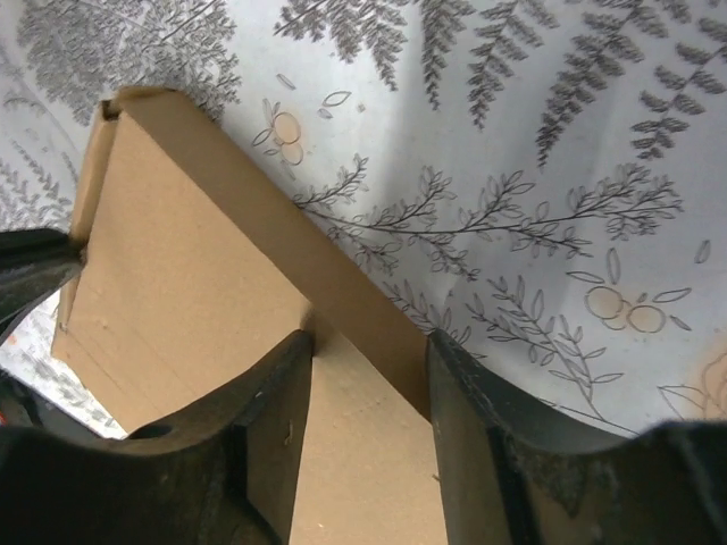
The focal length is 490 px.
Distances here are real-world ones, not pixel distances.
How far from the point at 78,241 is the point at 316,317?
0.357 ft

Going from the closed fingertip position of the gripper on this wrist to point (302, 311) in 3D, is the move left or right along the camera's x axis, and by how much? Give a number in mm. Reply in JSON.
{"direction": "left", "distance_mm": 20}

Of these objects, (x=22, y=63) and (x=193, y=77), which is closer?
(x=193, y=77)

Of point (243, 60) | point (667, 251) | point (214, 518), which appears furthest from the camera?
point (243, 60)

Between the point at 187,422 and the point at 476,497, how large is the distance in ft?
0.156

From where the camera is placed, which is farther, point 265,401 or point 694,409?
point 694,409

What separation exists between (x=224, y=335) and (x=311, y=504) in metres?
0.073

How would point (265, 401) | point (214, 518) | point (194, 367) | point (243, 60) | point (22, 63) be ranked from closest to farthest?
point (214, 518)
point (265, 401)
point (243, 60)
point (194, 367)
point (22, 63)

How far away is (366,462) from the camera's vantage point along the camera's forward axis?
15.8 centimetres

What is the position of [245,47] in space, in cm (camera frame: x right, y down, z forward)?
(-3.6, -6.8, 14.9)

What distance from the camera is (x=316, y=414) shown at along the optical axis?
162mm

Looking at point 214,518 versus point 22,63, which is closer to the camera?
point 214,518

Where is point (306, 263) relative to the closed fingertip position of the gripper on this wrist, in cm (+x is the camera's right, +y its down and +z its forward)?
(-1.9, -2.3, 0.4)

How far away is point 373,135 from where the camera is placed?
0.459ft

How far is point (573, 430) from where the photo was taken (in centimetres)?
7.0

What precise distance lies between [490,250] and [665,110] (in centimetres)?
5.3

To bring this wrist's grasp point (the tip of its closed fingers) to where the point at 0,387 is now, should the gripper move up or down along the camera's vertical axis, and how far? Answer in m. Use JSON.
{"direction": "down", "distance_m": 0.082}

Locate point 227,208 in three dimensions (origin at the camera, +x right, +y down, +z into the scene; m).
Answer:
(-0.041, -0.019, 0.150)

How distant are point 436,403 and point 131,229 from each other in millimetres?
122

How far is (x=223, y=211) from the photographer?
0.149 metres

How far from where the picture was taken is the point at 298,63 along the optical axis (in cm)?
14.2

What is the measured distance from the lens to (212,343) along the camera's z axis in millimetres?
176

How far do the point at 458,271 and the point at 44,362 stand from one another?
13.90 inches

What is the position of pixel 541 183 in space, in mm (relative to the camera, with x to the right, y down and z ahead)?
(44, -22, 121)

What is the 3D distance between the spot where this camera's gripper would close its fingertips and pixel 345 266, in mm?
26

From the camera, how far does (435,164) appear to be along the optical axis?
0.134m

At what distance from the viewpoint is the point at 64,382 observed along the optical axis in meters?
0.362
